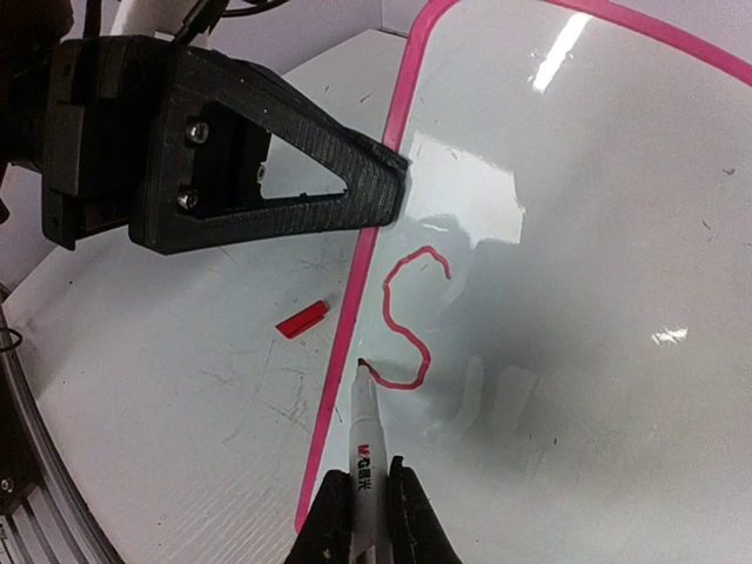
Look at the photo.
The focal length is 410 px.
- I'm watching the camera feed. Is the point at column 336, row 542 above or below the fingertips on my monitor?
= below
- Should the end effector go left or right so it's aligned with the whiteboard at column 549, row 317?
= right
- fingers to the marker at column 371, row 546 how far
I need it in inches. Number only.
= 1.3
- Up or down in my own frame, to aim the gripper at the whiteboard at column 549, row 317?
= up
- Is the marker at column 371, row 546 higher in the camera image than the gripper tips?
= no
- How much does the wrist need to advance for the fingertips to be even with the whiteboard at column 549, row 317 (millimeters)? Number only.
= 37
